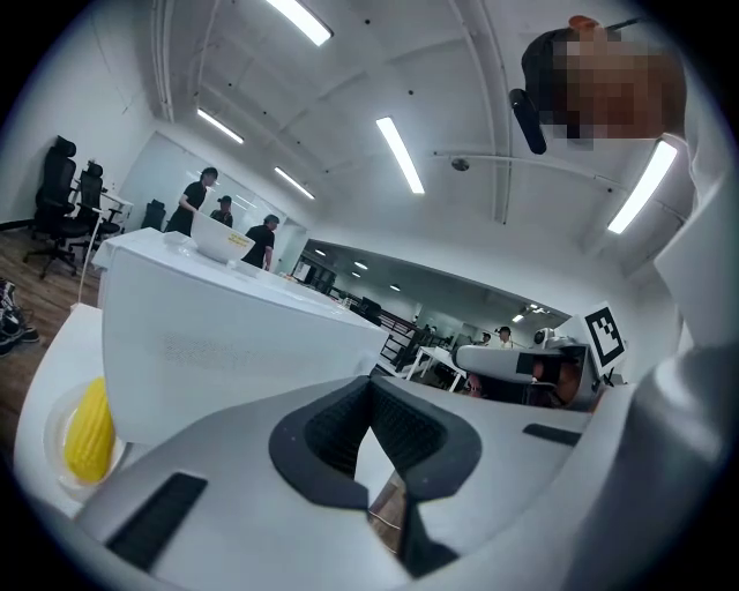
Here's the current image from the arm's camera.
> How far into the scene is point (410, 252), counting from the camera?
Around 11.7 ft
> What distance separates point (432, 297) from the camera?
Around 14.8 ft
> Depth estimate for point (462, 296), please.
Around 13.9 ft
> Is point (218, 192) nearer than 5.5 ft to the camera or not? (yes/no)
No
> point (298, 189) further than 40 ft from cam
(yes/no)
No
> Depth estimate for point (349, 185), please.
Around 14.2 ft
